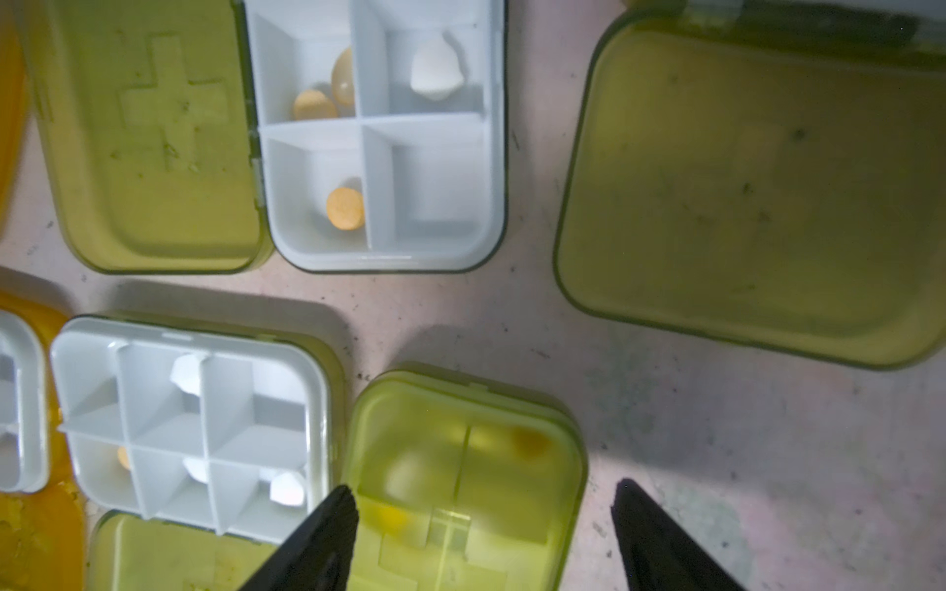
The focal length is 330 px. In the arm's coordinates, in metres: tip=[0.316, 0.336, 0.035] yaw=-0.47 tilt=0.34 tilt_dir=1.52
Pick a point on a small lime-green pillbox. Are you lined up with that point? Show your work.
Small lime-green pillbox: pixel (463, 460)
Where the gripper would land: (479, 483)
Gap right in the picture ≈ -0.005 m
Gap up in the picture ≈ 0.006 m
Picture right, in the arm's axes = (cos(yaw), sin(yaw)) = (cos(-0.47), sin(-0.47)) = (0.892, -0.453)
Picture up, in the arm's axes = (-sin(yaw), cos(yaw)) = (0.453, 0.892)
Move = gap right × picture right + gap up × picture up = -0.005 × (0.892, -0.453) + 0.006 × (0.453, 0.892) = (-0.002, 0.008) m
Goal = tip + move = (0.316, 0.336) + (-0.002, 0.008) = (0.314, 0.344) m
Distance to move = √((-0.002)² + 0.008²) = 0.008 m
Lined up (within 0.02 m)? 0.008 < 0.02, so yes
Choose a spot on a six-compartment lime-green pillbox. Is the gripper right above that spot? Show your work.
Six-compartment lime-green pillbox: pixel (189, 419)
Where the gripper would land: (479, 483)
Gap right in the picture ≈ -0.111 m
Gap up in the picture ≈ 0.005 m
Picture right, in the arm's axes = (cos(yaw), sin(yaw)) = (cos(-0.47), sin(-0.47)) = (0.892, -0.453)
Picture up, in the arm's axes = (-sin(yaw), cos(yaw)) = (0.453, 0.892)
Move = gap right × picture right + gap up × picture up = -0.111 × (0.892, -0.453) + 0.005 × (0.453, 0.892) = (-0.097, 0.055) m
Goal = tip + move = (0.316, 0.336) + (-0.097, 0.055) = (0.219, 0.391) m
Distance to move = √((-0.097)² + 0.055²) = 0.112 m
Lined up (within 0.02 m)? 0.112 ≥ 0.02, so no
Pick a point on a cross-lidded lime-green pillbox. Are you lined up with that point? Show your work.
Cross-lidded lime-green pillbox: pixel (380, 138)
Where the gripper would land: (479, 483)
Gap right in the picture ≈ -0.029 m
Gap up in the picture ≈ 0.092 m
Picture right, in the arm's axes = (cos(yaw), sin(yaw)) = (cos(-0.47), sin(-0.47)) = (0.892, -0.453)
Picture up, in the arm's axes = (-sin(yaw), cos(yaw)) = (0.453, 0.892)
Move = gap right × picture right + gap up × picture up = -0.029 × (0.892, -0.453) + 0.092 × (0.453, 0.892) = (0.016, 0.095) m
Goal = tip + move = (0.316, 0.336) + (0.016, 0.095) = (0.332, 0.431) m
Distance to move = √(0.016² + 0.095²) = 0.096 m
Lined up (within 0.02 m)? 0.096 ≥ 0.02, so no
